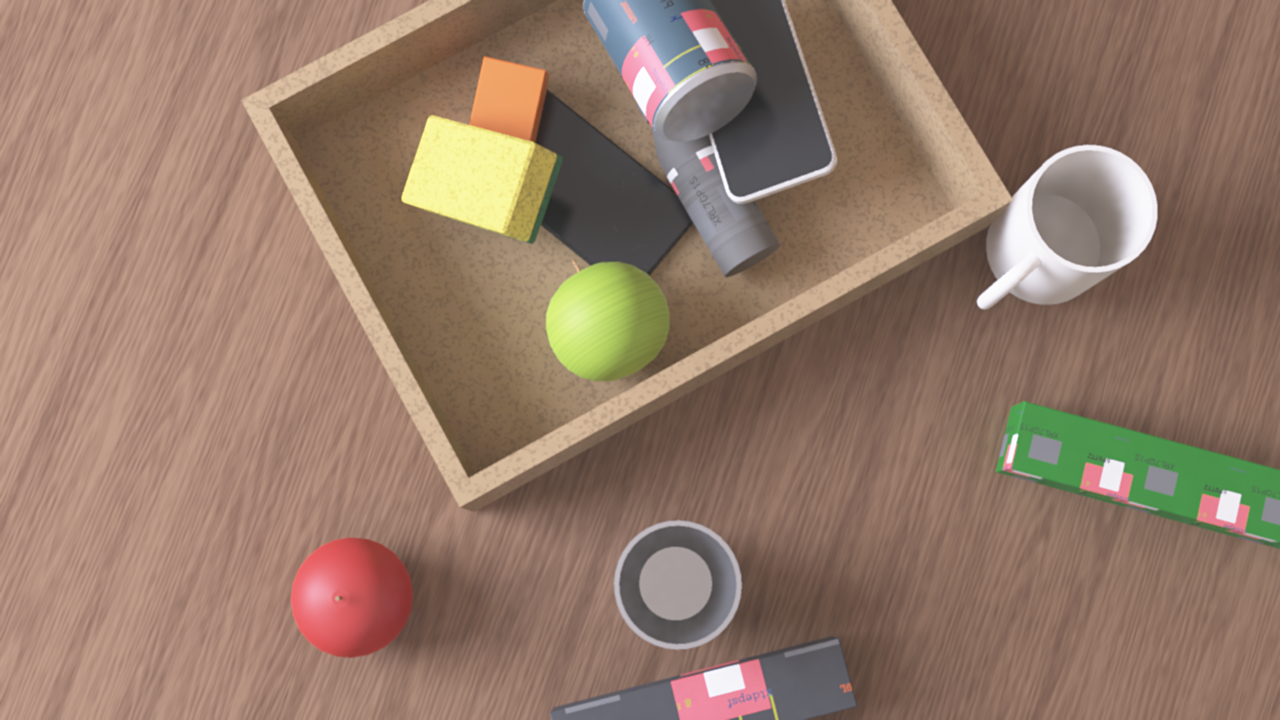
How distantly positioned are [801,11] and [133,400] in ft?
1.748

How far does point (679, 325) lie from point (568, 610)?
8.08 inches

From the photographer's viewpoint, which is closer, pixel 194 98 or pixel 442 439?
pixel 442 439

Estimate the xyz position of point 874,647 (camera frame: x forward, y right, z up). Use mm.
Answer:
(973, 155, -190)

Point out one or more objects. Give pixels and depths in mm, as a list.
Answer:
- bottle [712,206]: 970 mm
- mug [1075,222]: 1008 mm

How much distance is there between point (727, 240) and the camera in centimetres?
96.8

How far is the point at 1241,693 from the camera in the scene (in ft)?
3.172

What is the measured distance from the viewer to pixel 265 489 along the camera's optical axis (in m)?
0.991

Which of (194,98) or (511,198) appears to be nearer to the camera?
(511,198)

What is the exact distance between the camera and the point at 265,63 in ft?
3.391

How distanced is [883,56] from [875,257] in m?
0.149

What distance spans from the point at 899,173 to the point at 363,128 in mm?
372

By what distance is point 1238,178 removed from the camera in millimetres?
1016

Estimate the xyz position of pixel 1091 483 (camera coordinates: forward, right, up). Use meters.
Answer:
(0.950, 0.291, -0.080)

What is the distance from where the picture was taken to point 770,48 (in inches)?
38.44

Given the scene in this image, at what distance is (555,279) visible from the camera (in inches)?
39.64

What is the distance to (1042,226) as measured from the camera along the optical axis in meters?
1.008
